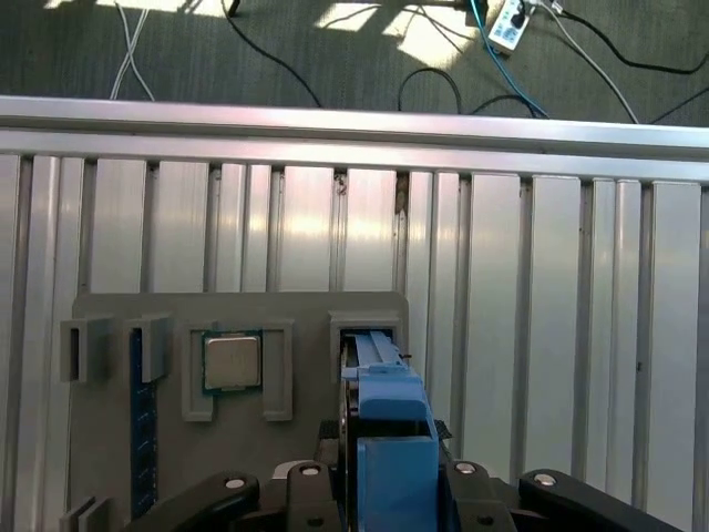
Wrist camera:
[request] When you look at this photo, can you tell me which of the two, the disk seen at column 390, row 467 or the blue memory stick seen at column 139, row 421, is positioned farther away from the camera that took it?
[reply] The blue memory stick sits farther back.
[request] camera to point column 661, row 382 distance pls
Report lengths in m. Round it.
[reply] Point column 661, row 382 sits about 0.28 m away.
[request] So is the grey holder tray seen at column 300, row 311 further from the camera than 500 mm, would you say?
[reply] no
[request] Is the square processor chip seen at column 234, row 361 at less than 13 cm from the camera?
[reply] no
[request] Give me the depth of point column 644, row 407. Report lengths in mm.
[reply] The camera is 283 mm from point column 644, row 407.
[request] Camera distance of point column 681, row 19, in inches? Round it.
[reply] 46 in from the camera.
